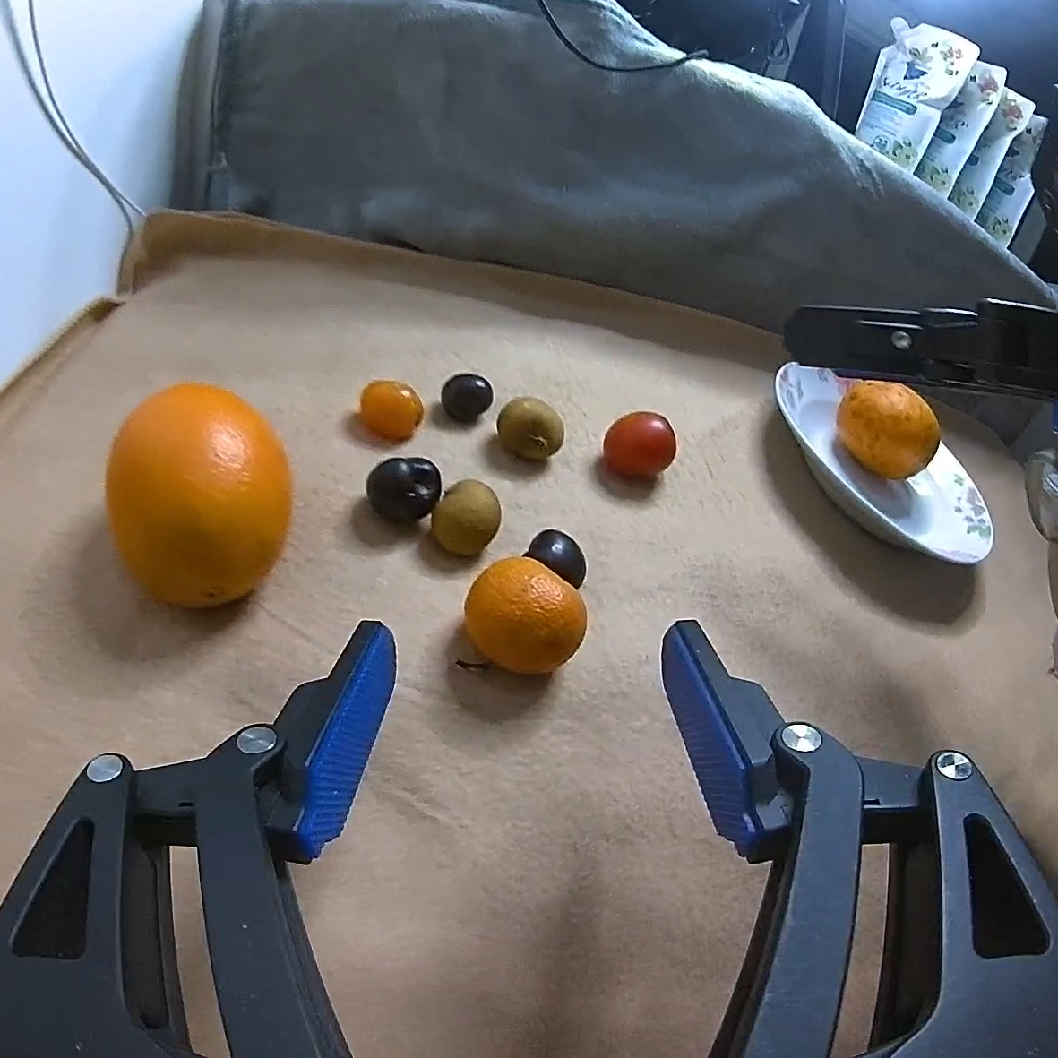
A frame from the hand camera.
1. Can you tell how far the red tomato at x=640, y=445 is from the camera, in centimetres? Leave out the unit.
23.8
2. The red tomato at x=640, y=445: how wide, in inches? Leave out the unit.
1.3
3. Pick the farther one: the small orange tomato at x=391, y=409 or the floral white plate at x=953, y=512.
floral white plate
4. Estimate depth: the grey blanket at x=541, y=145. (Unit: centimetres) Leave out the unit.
28.3
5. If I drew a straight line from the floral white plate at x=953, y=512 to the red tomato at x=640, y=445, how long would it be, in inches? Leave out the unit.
9.5
